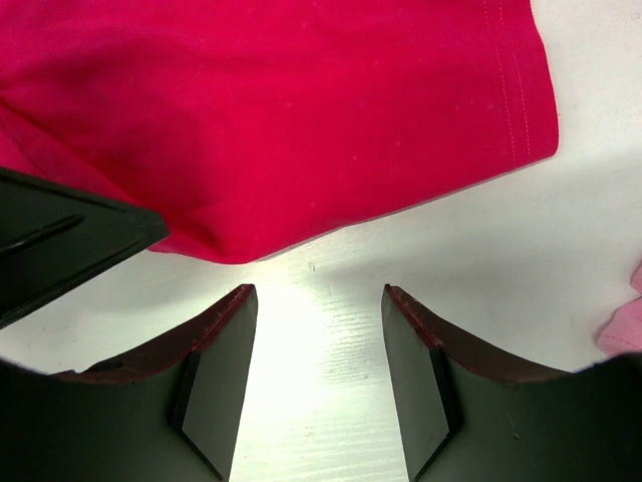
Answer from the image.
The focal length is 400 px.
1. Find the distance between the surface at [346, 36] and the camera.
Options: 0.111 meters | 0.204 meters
0.204 meters
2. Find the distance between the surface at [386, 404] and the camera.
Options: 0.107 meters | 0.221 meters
0.221 meters
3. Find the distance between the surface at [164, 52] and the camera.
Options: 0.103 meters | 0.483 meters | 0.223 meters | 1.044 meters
0.223 meters
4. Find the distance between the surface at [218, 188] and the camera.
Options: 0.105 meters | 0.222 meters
0.222 meters
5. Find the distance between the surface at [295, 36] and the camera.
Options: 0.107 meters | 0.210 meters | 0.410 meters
0.210 meters
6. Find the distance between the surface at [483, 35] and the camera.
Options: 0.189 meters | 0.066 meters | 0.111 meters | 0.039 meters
0.189 meters
